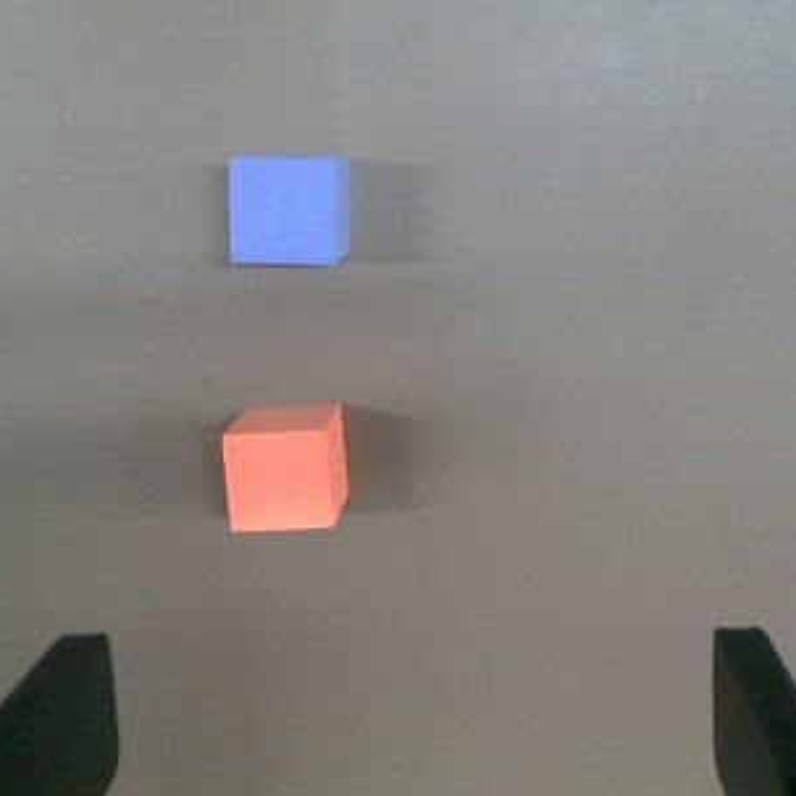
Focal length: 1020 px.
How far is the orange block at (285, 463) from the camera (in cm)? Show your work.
Real size: about 7.6 cm
Edges: (282, 407), (289, 530)
Apparent size = sqrt((289 - 282)^2 + (530 - 407)^2) = 123 px
Depth = focal length * real size / apparent size = 1020 * 7.6 / 123 = 63.0 cm
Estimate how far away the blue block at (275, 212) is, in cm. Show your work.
Real size: about 6.6 cm
Edges: (229, 212), (348, 212)
Apparent size = 348 - 229 = 119 px
Depth = focal length * real size / apparent size = 1020 * 6.6 / 119 = 56.6 cm
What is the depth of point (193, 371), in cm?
65.1
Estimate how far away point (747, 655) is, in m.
0.150
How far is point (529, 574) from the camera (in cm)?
66.7
